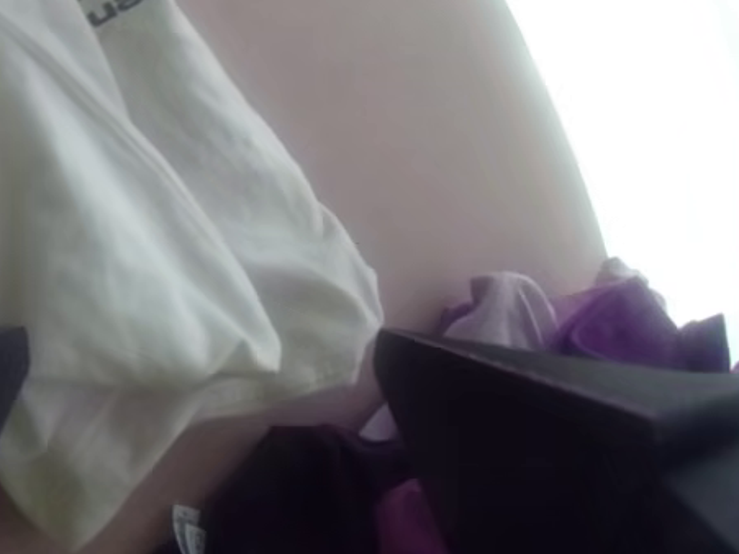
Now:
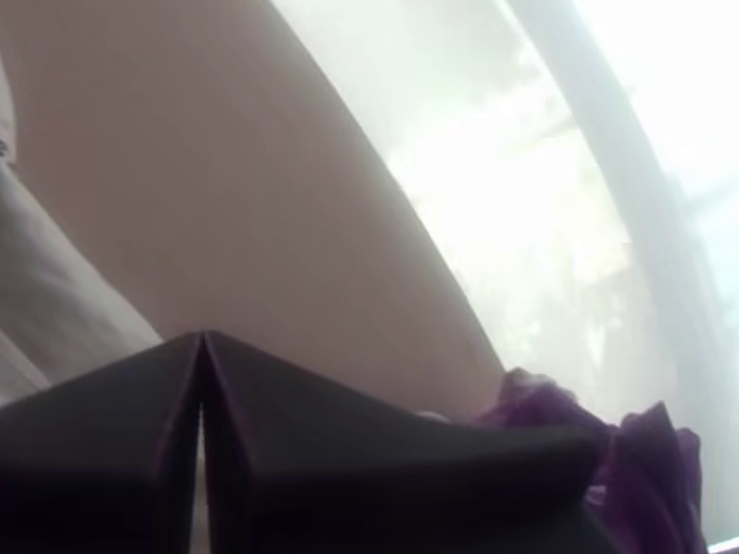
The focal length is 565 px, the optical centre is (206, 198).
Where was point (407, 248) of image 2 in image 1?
[534, 119]
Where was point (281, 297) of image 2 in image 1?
[408, 142]
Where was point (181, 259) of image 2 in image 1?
[321, 94]
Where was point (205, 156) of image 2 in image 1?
[352, 4]
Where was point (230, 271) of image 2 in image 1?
[365, 111]
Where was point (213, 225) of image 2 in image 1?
[354, 67]
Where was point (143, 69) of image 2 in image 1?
out of view
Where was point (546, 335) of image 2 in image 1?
[656, 240]
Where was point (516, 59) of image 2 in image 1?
out of view
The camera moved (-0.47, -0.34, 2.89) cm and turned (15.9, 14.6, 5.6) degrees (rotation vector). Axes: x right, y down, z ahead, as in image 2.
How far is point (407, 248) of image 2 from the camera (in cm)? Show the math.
Same point in image 1: (534, 119)
Lens distortion: too large to triangulate
Estimated depth ≈ 39.8 cm
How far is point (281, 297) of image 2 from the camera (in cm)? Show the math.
Same point in image 1: (408, 142)
Lens distortion: too large to triangulate
Estimated depth ≈ 29.7 cm
